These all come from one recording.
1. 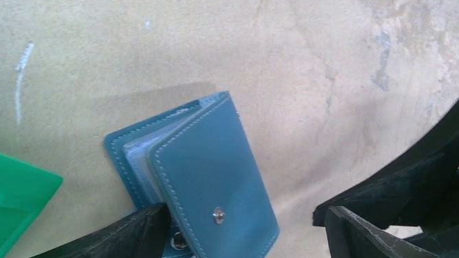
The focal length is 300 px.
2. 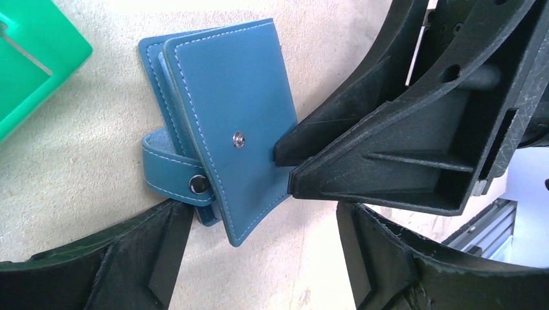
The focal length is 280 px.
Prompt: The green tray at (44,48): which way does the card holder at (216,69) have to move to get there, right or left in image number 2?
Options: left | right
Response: left

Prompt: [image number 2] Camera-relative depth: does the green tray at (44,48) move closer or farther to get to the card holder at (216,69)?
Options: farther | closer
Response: farther

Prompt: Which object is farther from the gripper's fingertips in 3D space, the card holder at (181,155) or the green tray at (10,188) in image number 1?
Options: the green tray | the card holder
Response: the green tray

